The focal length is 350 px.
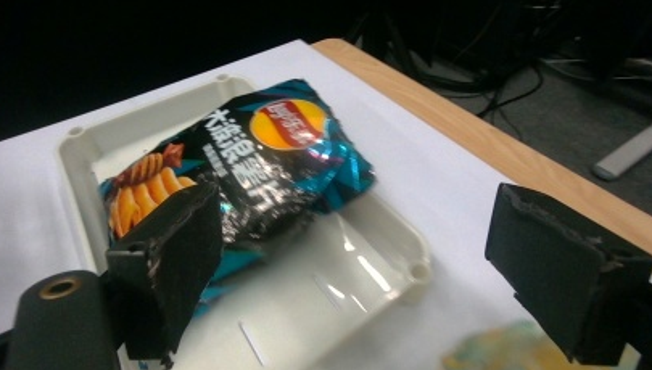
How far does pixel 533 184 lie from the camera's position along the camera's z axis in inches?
14.21

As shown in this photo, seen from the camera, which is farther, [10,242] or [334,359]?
[10,242]

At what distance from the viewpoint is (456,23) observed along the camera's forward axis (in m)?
1.32

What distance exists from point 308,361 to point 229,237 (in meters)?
0.10

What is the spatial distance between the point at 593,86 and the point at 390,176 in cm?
163.5

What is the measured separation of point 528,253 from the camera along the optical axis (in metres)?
0.08

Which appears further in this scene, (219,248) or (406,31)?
(406,31)

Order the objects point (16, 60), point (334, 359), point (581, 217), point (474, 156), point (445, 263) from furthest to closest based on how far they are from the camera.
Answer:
point (16, 60), point (474, 156), point (445, 263), point (334, 359), point (581, 217)

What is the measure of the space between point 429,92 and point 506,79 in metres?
1.29

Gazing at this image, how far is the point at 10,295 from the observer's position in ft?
0.88

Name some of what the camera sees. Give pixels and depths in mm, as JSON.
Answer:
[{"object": "bag", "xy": [245, 163], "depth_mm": 244}]

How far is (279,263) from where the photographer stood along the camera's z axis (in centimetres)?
28.1

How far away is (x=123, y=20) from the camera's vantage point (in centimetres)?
89.0

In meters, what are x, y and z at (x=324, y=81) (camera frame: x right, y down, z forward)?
(-0.002, -0.137, 0.462)

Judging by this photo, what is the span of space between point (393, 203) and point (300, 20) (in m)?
1.13

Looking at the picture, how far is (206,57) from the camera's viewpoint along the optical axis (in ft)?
3.56

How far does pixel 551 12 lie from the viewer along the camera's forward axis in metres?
1.45

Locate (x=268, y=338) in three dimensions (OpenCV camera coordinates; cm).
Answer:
(-4.0, 10.7, 24.1)
